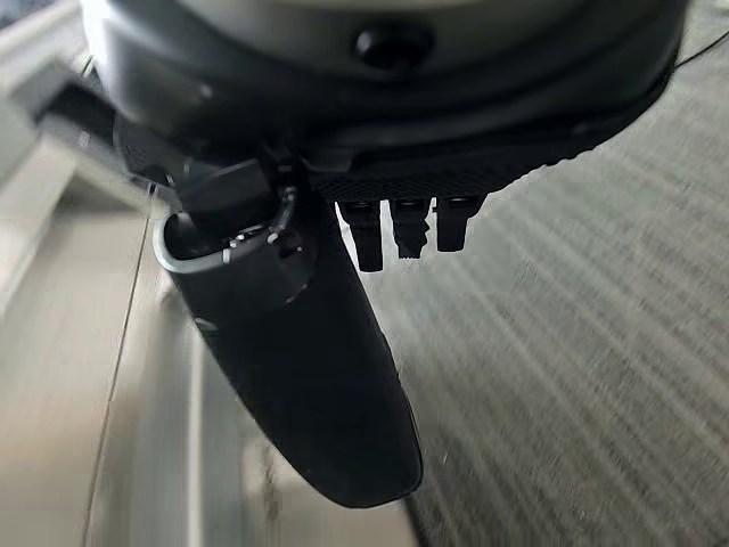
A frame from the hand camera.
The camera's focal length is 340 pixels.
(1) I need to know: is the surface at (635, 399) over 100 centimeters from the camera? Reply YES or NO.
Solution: NO.
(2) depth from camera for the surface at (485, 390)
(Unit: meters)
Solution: Approximately 0.563 meters.
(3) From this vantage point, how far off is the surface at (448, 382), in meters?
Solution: Approximately 0.608 meters.
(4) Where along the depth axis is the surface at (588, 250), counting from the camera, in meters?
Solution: Approximately 0.557 meters.
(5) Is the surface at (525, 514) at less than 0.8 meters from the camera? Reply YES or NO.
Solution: YES.
